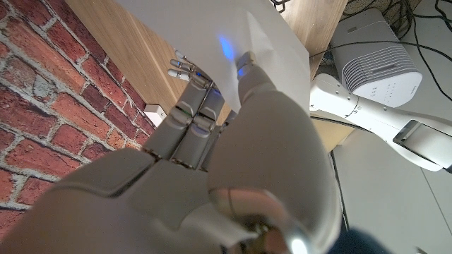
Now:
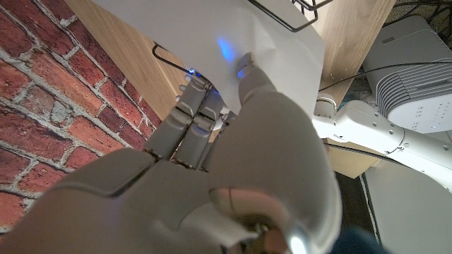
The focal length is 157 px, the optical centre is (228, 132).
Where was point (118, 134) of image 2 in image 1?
[103, 114]
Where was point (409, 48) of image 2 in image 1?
[367, 37]
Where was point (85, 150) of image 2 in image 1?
[71, 128]
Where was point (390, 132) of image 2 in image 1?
[348, 99]
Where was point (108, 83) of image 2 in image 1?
[90, 60]
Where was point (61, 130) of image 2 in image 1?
[45, 106]
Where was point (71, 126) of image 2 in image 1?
[55, 102]
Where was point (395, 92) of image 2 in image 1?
[356, 75]
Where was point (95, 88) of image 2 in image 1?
[77, 64]
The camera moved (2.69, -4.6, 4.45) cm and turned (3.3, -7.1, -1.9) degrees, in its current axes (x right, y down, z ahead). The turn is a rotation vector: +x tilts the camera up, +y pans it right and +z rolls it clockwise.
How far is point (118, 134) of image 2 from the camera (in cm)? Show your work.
Same point in image 1: (103, 114)
Lens distortion: small
Corrected for the turn = (103, 114) rotated by (-3.3, 7.1, 1.9) degrees = (133, 121)
Shift in x = 133 - 118 = 15 px
Pixels from centre = 133 - 228 = -95 px
Depth = (focal length * move right - pixels from centre * move ahead) / shift = (157 * 2.69 - (-95) * 4.45) / 15 = (422.33 - (-422.75)) / 15 = 845.08 / 15 = 56.3 cm
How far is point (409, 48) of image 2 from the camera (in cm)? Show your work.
Same point in image 1: (367, 37)
Lens distortion: small, but non-square pixels can throw off triangulation
Estimated depth ~ 85.8 cm
